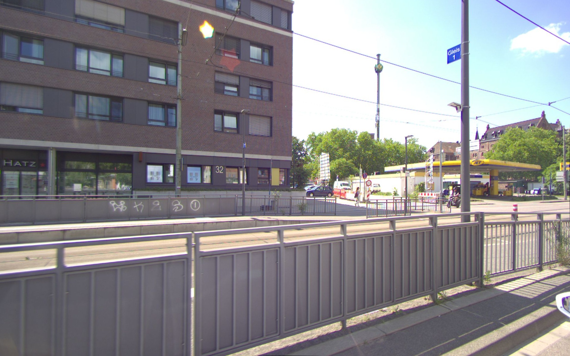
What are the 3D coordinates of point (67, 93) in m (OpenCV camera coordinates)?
(-13.69, -5.18, 18.21)

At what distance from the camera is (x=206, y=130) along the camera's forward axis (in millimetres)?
22200

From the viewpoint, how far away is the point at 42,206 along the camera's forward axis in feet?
32.8

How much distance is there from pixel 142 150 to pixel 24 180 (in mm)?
7384

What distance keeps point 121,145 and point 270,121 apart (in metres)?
11.3

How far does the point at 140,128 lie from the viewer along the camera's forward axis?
20044 mm

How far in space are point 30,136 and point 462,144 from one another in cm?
2207

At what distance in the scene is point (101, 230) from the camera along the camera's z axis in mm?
8902

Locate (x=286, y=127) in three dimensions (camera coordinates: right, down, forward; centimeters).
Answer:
(-5, -442, 2546)

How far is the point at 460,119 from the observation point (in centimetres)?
397

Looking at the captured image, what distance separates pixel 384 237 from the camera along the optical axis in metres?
8.87

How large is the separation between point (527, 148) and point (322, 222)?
92.7m

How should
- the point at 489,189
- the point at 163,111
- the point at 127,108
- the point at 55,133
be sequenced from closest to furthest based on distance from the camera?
the point at 55,133 < the point at 127,108 < the point at 163,111 < the point at 489,189

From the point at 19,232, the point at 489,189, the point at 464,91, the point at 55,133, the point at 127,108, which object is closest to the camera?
the point at 464,91

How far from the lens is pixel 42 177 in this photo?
19154 millimetres

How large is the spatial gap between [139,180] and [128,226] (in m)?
12.0

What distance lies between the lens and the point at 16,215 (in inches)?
381

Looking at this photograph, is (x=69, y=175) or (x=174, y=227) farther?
(x=69, y=175)

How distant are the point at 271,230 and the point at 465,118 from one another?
7.24 metres

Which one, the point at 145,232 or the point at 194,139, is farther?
the point at 194,139

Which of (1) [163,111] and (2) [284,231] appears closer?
(2) [284,231]

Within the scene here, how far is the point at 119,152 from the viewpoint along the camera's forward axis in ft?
69.6

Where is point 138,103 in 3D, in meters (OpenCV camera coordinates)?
(-10.22, -5.05, 20.14)
